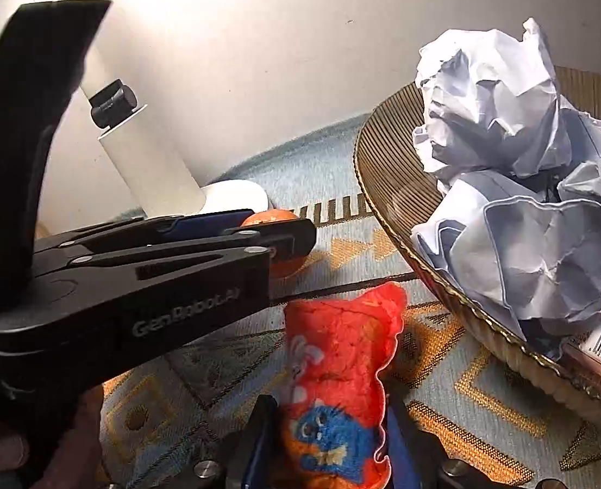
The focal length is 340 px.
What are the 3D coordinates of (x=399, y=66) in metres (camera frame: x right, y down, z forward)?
(0.077, -0.155, 0.246)

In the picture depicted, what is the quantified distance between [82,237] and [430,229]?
137 mm

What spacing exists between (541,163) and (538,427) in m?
0.096

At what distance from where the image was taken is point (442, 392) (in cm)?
11.6

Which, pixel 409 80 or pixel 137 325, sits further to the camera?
pixel 409 80

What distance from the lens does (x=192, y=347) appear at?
182 millimetres

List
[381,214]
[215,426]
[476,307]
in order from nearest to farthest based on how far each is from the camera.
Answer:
[476,307], [381,214], [215,426]

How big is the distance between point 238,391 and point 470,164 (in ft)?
0.457

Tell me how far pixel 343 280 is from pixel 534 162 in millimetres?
120

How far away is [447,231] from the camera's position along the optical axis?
0.074 metres

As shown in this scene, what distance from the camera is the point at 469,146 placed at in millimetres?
89

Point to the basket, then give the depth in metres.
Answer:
(387,151), 0.149 metres

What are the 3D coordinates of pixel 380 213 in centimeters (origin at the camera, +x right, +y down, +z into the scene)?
(2.3, -0.9, 9.5)

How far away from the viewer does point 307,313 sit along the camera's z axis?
0.131 m

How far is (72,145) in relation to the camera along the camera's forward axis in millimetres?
297

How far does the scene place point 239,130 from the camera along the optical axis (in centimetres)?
29.4

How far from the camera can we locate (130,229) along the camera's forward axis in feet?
0.473

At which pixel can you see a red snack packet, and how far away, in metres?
(338,369), 0.109 metres

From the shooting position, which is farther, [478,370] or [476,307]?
[478,370]
